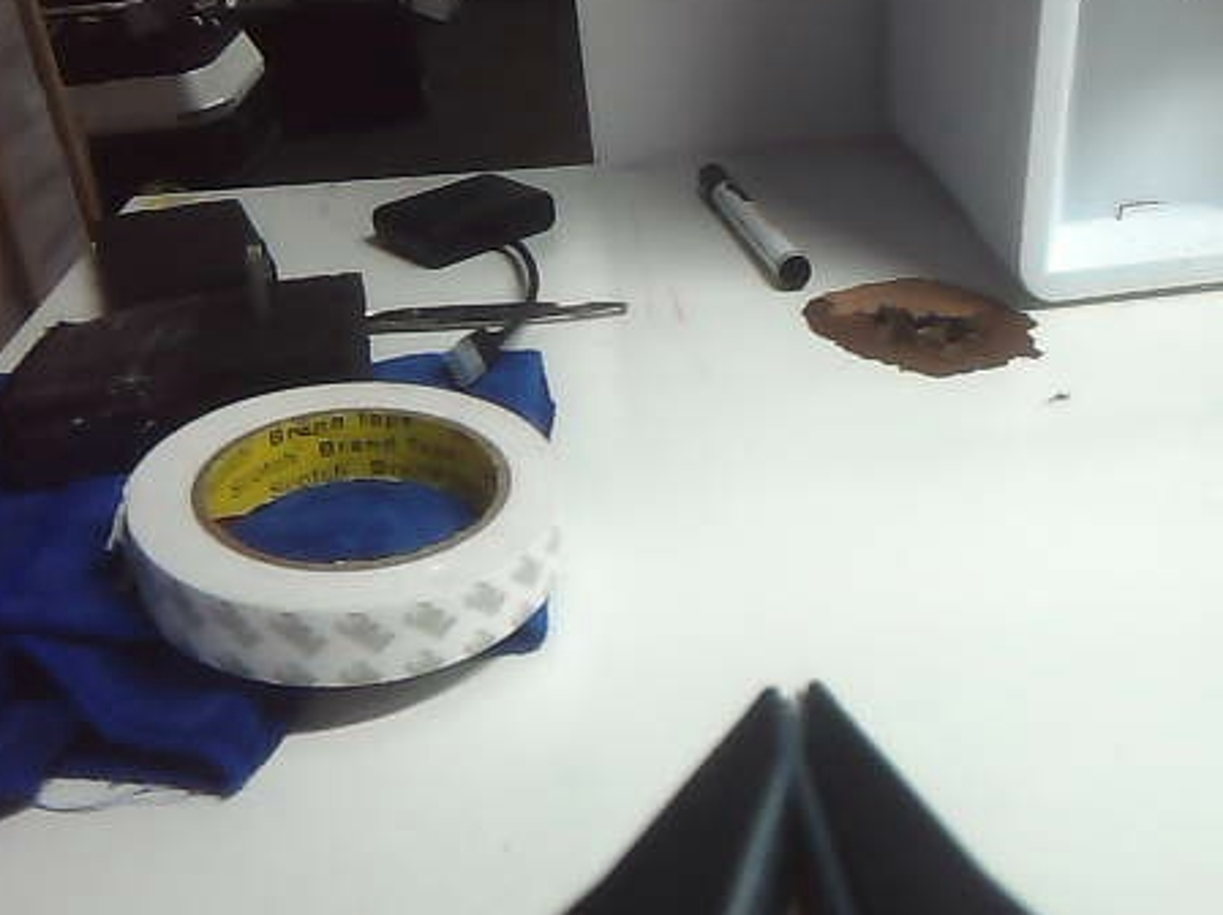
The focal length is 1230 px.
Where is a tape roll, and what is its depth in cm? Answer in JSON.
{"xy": [254, 614], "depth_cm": 30.4}
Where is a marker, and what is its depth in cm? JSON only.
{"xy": [785, 265], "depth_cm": 56.3}
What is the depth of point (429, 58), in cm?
422.7
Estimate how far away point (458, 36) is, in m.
4.467
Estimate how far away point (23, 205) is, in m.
2.093
